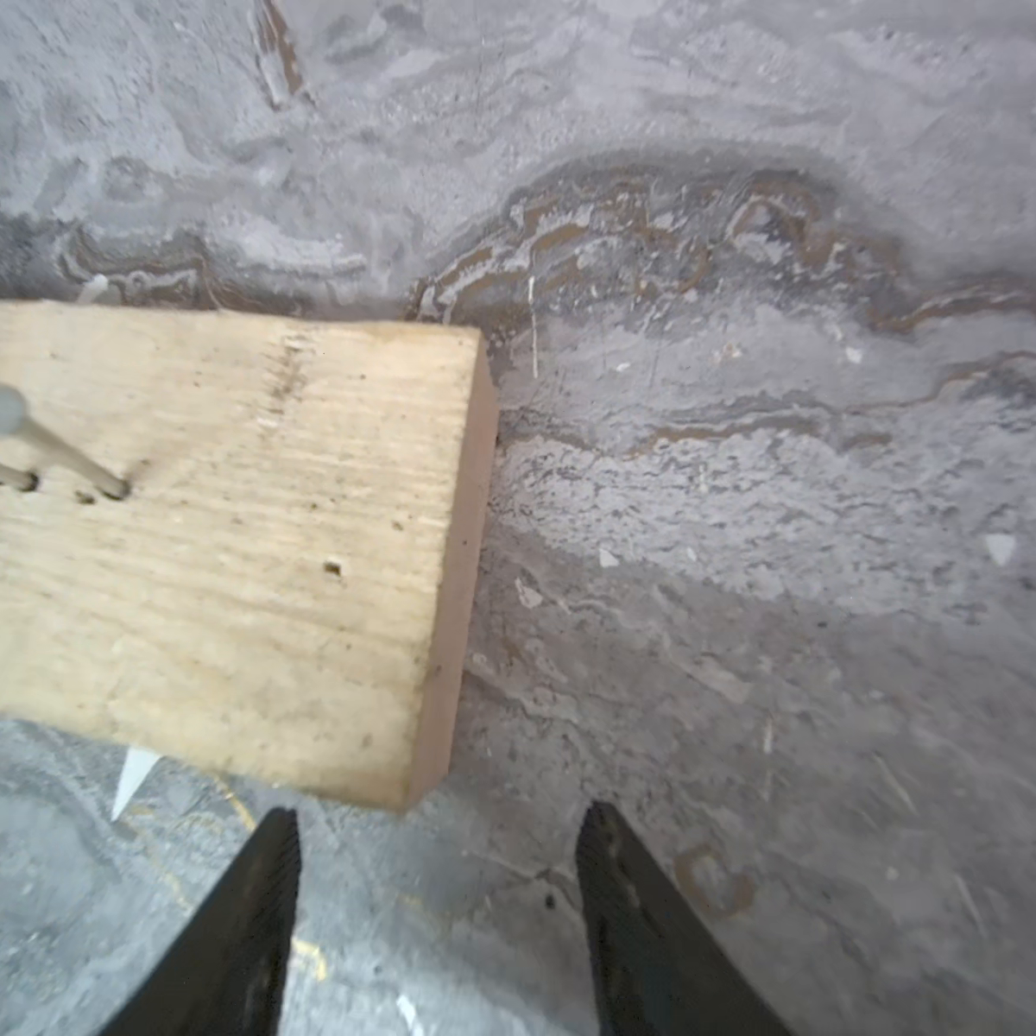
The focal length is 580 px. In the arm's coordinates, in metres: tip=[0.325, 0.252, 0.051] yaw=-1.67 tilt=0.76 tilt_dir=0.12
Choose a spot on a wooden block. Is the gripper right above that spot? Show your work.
Wooden block: at (233, 620)
Going straight down, the gripper lands at: (480, 802)
Offset right in the image ≈ -0.037 m
Offset up in the image ≈ 0.032 m
Image right, in the arm's axes = (cos(yaw), sin(yaw)) = (cos(-1.67), sin(-1.67)) = (-0.099, -0.995)
Image up, in the arm's axes = (-sin(yaw), cos(yaw)) = (0.995, -0.099)
Move = offset right × image right + offset up × image up = -0.037 × (-0.099, -0.995) + 0.032 × (0.995, -0.099) = (0.036, 0.034) m
New position = tip + move = (0.325, 0.252) + (0.036, 0.034) = (0.361, 0.286) m
Length of the move = √(0.036² + 0.034²) = 0.050 m
Lined up (within 0.02 m)? 0.050 ≥ 0.02, so no
